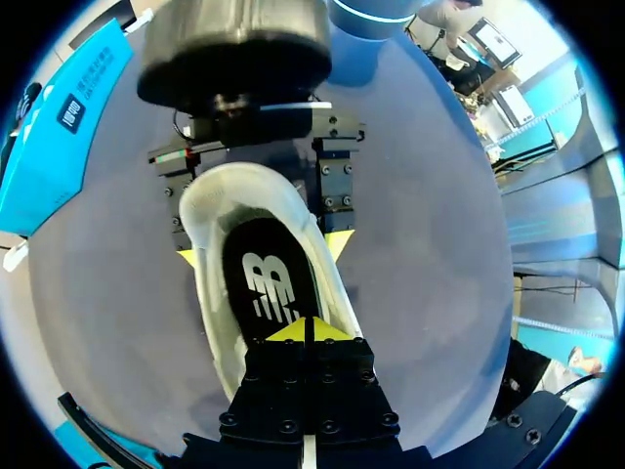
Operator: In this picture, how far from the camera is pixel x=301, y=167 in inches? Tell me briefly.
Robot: Estimated at 7.4in.
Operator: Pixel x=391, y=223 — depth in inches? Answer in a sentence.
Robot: It's roughly 7.7in from the lens.
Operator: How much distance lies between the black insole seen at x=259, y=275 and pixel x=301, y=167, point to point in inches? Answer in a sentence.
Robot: I get 4.3in.
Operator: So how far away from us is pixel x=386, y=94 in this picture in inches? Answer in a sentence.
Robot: Its depth is about 8.5in.
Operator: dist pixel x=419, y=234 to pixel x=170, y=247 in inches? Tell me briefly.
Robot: Estimated: 9.9in.
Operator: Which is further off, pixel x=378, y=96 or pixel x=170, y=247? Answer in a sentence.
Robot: My answer is pixel x=378, y=96.
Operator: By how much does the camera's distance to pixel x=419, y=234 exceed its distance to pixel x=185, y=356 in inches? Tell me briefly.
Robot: 1.9in.
